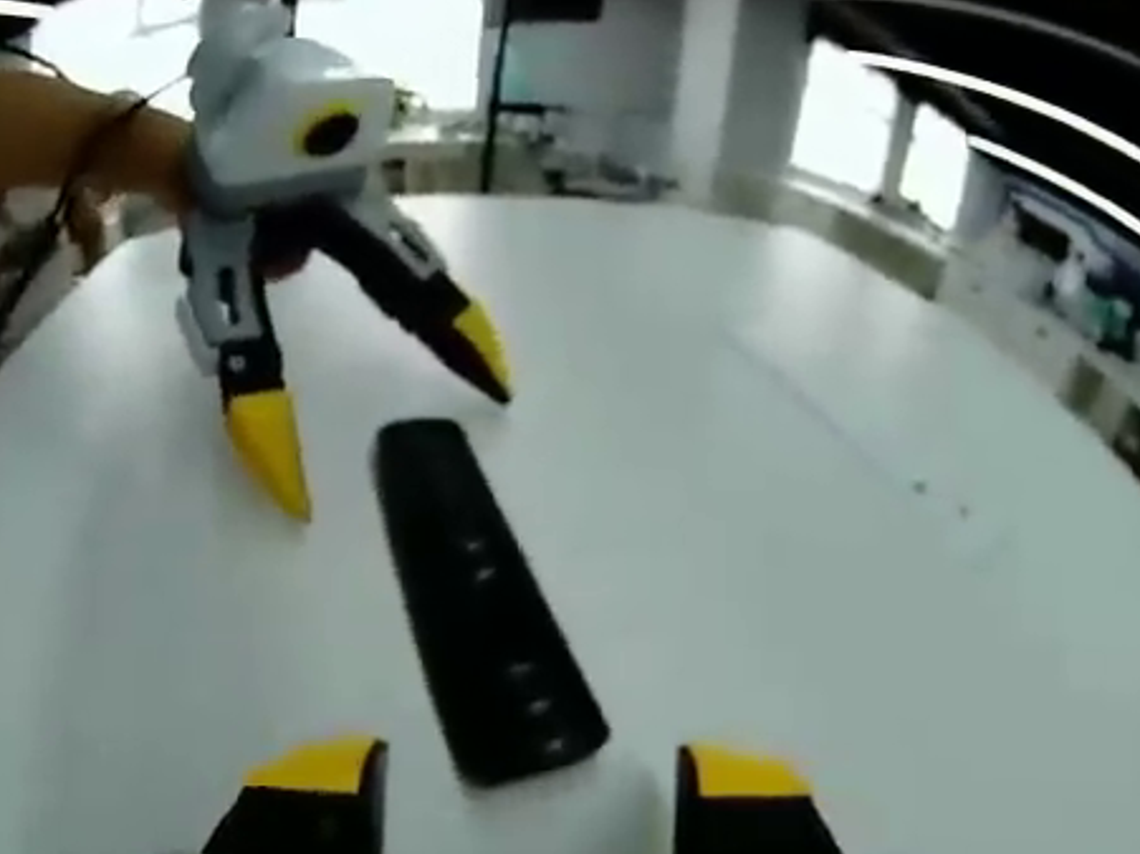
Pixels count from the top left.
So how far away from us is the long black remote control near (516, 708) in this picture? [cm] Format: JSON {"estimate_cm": 13.3}
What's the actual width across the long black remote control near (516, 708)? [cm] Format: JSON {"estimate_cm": 4.1}
